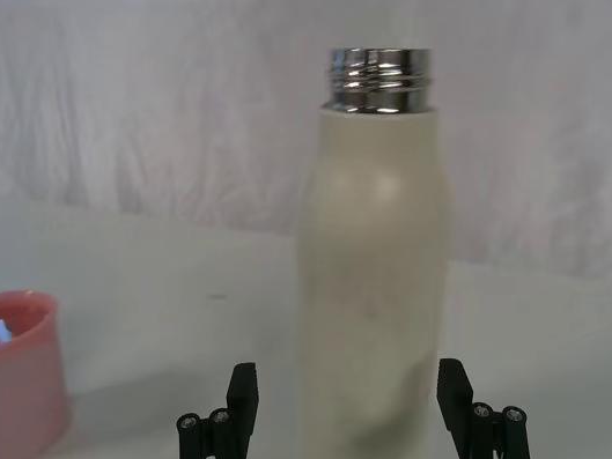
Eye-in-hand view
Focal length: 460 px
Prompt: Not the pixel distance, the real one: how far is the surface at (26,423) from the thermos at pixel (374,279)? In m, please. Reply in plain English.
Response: The direct distance between the surface at (26,423) and the thermos at pixel (374,279) works out to 0.232 metres.

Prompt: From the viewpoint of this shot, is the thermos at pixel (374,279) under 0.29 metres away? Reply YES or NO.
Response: YES

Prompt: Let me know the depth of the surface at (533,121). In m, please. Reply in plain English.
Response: Seen from the camera, the surface at (533,121) lies at a depth of 0.488 metres.

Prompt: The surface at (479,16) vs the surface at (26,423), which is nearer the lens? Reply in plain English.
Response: In the depth comparison of the surface at (479,16) and the surface at (26,423), the closer one is the surface at (26,423).

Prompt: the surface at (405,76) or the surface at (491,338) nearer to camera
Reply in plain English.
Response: Out of the surface at (405,76) and the surface at (491,338), closest to the camera is the surface at (405,76).

